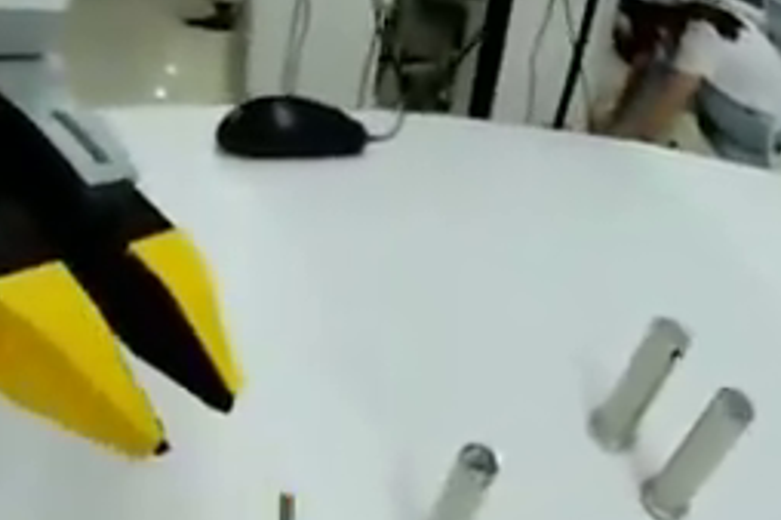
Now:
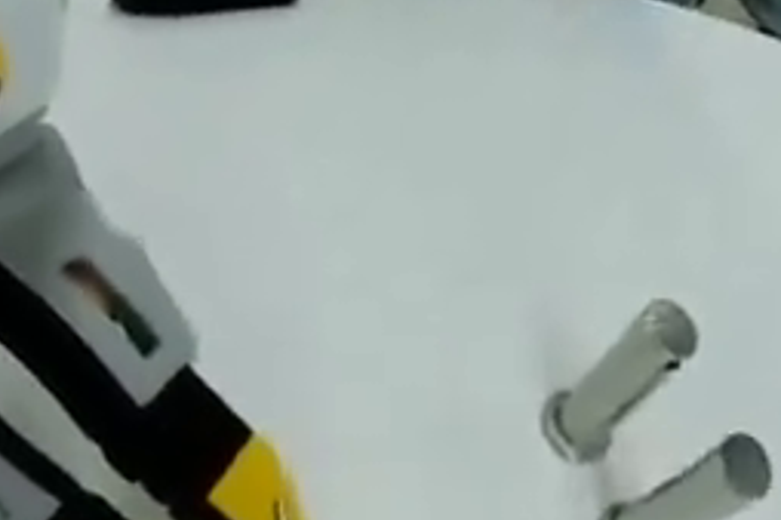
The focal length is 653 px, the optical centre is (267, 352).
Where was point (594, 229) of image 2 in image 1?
[604, 308]
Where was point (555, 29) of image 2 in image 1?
[562, 167]
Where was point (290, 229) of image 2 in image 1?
[388, 310]
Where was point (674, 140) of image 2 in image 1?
[657, 245]
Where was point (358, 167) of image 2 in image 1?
[429, 270]
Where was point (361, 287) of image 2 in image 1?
[446, 347]
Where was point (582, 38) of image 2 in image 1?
[579, 176]
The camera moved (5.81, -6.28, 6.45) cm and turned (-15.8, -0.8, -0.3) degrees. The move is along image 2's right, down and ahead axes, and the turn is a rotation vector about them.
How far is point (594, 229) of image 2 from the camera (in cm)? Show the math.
In image 1: (604, 308)
Lens distortion: too large to triangulate
Depth: about 25.8 cm
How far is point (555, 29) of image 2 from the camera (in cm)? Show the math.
In image 1: (562, 167)
Lens distortion: too large to triangulate
Depth: about 35.1 cm
